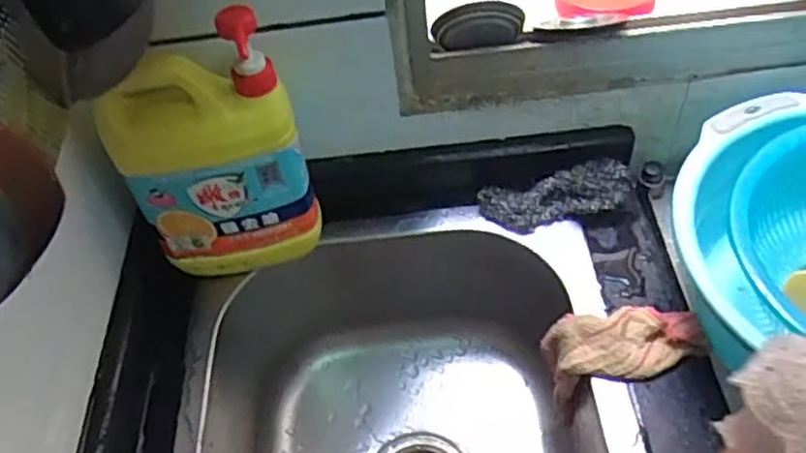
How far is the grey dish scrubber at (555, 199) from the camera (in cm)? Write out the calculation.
Edges: (482, 215), (632, 178)
Physical size ≈ 14.8 cm
Size in the image = √((632 − 482)² + (215 − 178)²) = 154 px
Focal length ≈ 720 px
Distance from the camera = focal length × physical size / size in the image = 720 × 14.8 / 154 = 69.2 cm
